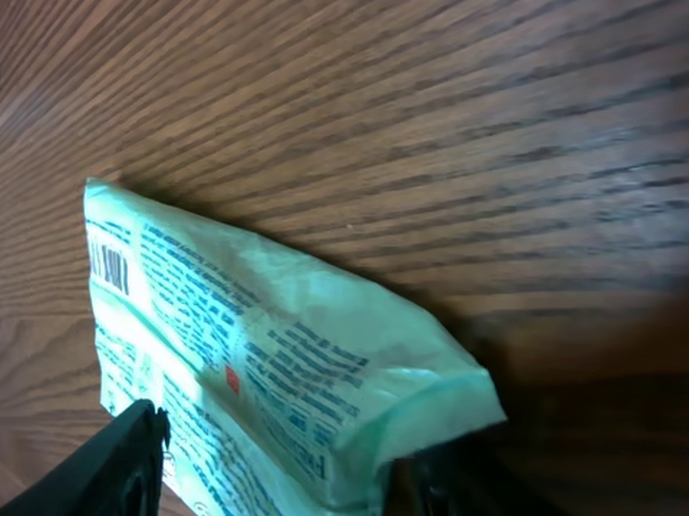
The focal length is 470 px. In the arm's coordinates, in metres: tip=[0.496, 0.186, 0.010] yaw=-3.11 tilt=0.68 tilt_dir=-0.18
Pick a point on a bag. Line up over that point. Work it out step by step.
Bag: pixel (310, 379)
Going straight down, the gripper lands at: (297, 426)
Error right in the picture ~ 0.009 m
Error up in the picture ~ 0.018 m
Picture right, in the arm's axes = (cos(yaw), sin(yaw)) = (cos(-3.11), sin(-3.11)) = (-1.000, -0.032)
Picture up, in the arm's axes = (-sin(yaw), cos(yaw)) = (0.032, -1.000)
Move = error right * picture right + error up * picture up = 0.009 * (-1.000, -0.032) + 0.018 * (0.032, -1.000) = (-0.008, -0.018) m
Target = tip + move = (0.496, 0.186) + (-0.008, -0.018) = (0.488, 0.168) m
Distance to move = sqrt((-0.008)**2 + (-0.018)**2) = 0.01970 m
Lined up before moving (within 0.02 m)? 0.01970 < 0.02, so yes
